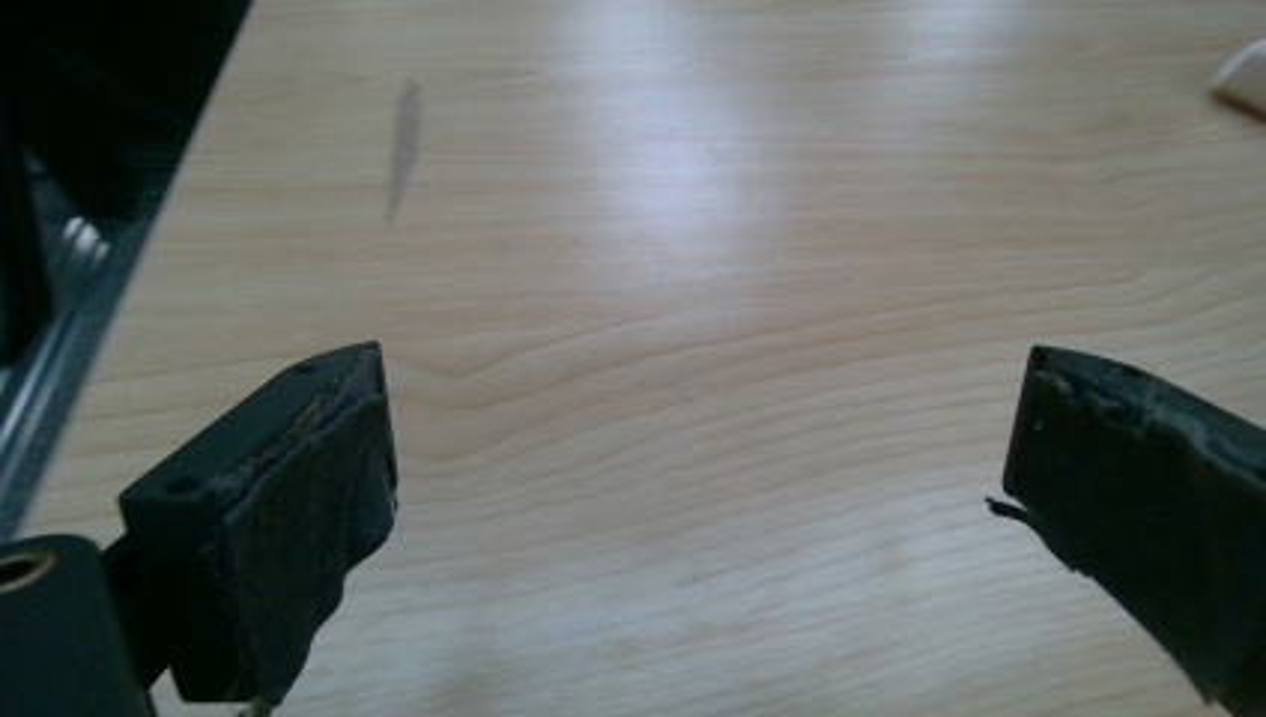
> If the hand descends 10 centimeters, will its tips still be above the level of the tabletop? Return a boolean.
False
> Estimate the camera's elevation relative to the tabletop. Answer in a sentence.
The camera is at 13.6 centimeters.
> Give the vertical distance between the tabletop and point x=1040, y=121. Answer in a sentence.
Its height is 0.0 centimeters.
